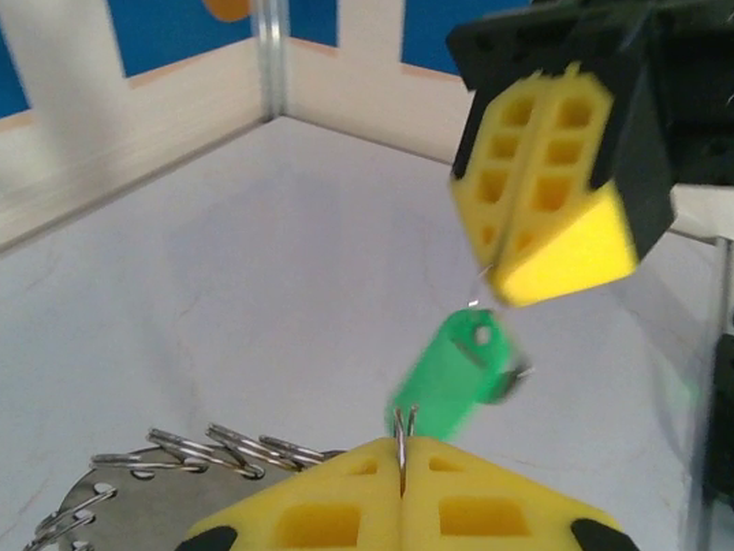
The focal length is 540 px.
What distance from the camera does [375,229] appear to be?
0.679 m

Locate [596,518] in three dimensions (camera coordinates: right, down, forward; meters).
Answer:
(0.028, 0.029, 0.063)

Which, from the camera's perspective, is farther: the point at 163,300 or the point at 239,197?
the point at 239,197

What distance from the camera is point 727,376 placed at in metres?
0.473

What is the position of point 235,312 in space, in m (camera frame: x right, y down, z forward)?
(-0.133, 0.037, 0.555)

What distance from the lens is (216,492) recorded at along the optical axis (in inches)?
4.60

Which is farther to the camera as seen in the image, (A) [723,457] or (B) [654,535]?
(A) [723,457]

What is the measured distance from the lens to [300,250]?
2.098ft

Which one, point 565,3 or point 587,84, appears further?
point 565,3

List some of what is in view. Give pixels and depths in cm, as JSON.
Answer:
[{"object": "tiny green-headed key", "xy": [457, 369], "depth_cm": 13.3}]

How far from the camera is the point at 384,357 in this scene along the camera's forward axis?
1.678 feet

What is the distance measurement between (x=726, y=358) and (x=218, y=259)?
540 millimetres

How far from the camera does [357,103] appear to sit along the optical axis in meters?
0.885

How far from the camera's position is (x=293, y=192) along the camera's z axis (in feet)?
2.440

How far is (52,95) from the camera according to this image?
2.092 ft

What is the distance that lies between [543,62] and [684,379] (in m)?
0.444

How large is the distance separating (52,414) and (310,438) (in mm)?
215

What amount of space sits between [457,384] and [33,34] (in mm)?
671
